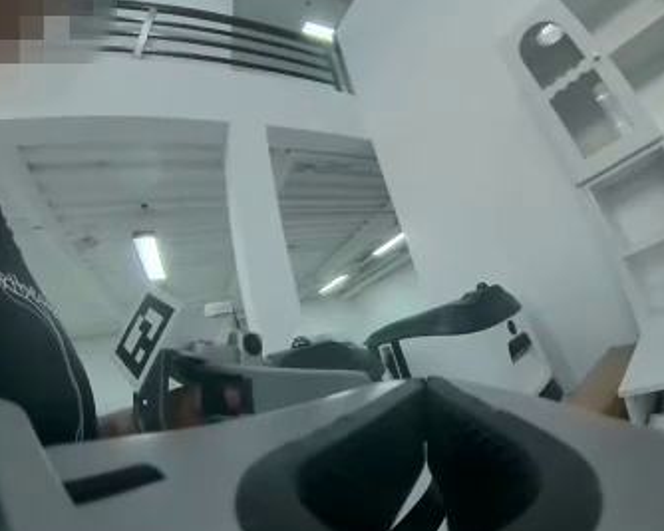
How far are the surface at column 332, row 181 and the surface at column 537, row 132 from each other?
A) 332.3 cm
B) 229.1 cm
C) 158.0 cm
B) 229.1 cm
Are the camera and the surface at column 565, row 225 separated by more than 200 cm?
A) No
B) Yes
A) No
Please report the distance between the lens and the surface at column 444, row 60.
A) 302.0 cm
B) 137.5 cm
B) 137.5 cm
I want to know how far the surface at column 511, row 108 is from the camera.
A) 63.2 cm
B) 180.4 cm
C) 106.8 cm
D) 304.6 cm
C) 106.8 cm
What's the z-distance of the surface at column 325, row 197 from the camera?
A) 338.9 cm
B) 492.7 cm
A) 338.9 cm
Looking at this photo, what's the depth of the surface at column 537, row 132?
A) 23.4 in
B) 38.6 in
B) 38.6 in
